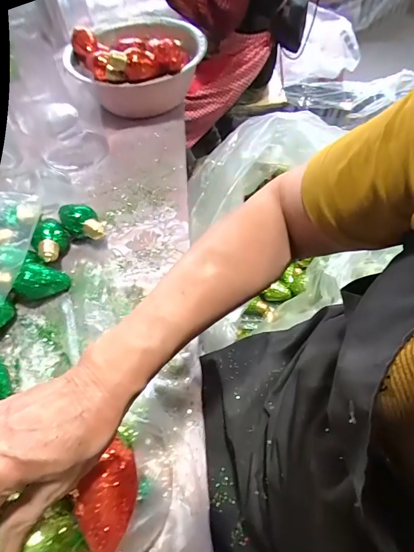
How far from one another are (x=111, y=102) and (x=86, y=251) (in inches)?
15.12

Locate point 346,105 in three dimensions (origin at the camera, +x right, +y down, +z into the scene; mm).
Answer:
(561, -687, 1377)

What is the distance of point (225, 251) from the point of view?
27.0 cm

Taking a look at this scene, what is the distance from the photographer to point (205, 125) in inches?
41.92

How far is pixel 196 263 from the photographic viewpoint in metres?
0.269

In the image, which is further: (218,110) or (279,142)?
(218,110)

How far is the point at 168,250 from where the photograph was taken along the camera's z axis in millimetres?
531

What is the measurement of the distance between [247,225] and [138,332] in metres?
0.119

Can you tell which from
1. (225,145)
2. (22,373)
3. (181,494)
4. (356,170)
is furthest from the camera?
(225,145)

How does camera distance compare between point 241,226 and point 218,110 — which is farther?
point 218,110

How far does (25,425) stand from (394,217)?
0.252m

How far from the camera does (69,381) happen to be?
226 millimetres

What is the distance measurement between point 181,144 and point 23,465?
0.622m

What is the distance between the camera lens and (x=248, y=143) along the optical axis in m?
0.693

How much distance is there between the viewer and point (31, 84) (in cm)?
91.5

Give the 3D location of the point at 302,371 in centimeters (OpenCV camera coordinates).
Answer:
(8.7, 8.7, 31.3)

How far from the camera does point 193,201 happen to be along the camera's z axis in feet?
2.284

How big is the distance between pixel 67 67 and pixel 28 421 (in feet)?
2.344

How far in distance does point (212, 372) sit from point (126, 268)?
0.202 meters

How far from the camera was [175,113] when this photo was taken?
0.761 m

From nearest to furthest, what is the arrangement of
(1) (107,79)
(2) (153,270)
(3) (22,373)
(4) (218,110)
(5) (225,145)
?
1. (3) (22,373)
2. (2) (153,270)
3. (1) (107,79)
4. (5) (225,145)
5. (4) (218,110)

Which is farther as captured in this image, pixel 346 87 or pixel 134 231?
pixel 346 87

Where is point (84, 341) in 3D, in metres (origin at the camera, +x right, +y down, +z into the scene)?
(-0.160, 0.086, 0.446)
